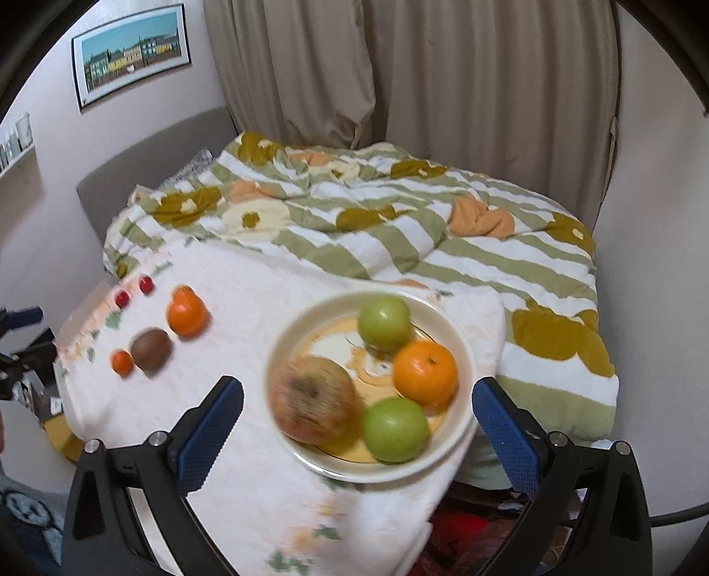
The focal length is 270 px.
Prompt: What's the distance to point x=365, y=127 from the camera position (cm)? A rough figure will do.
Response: 117

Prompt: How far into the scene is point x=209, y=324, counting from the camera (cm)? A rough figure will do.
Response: 33

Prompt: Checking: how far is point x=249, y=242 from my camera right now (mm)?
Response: 790

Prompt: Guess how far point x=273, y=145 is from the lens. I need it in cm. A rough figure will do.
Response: 107

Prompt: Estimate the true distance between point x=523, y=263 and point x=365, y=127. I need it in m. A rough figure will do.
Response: 0.99

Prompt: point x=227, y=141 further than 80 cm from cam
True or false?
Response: true

